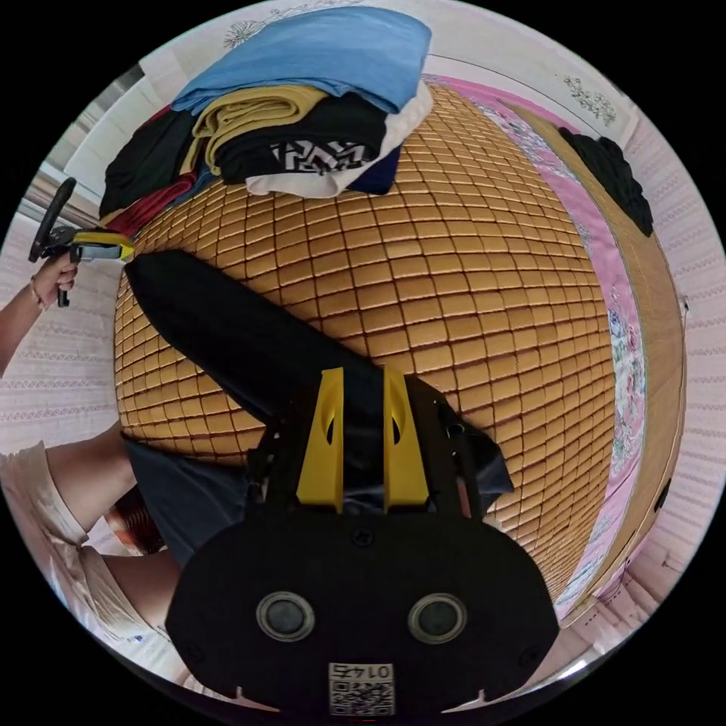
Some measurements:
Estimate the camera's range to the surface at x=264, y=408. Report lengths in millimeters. 159
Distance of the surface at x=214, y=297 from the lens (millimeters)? 162
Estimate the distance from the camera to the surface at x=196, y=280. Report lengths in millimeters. 163
